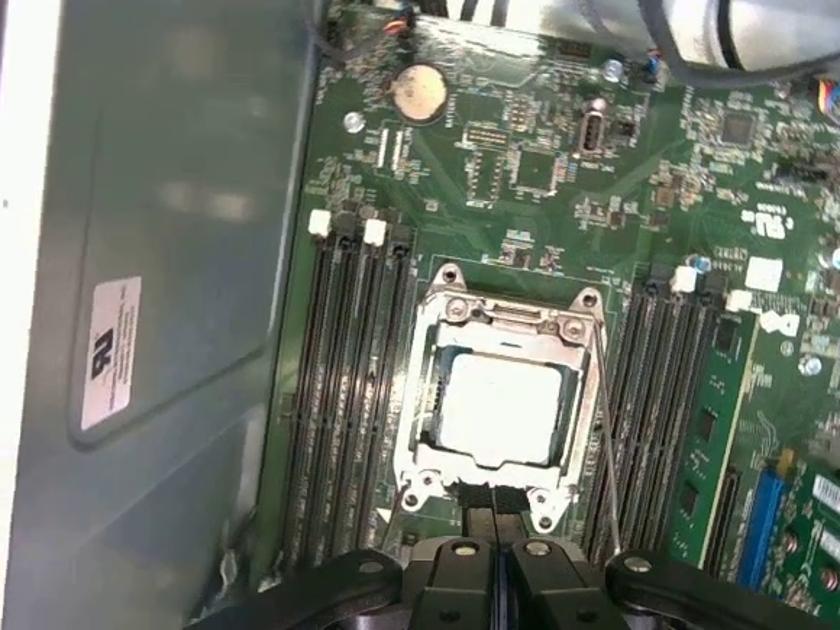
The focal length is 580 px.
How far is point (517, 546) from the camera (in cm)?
11.8
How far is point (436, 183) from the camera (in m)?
0.226
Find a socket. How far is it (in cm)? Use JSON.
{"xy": [497, 403], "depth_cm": 22.6}
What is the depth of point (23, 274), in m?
0.079
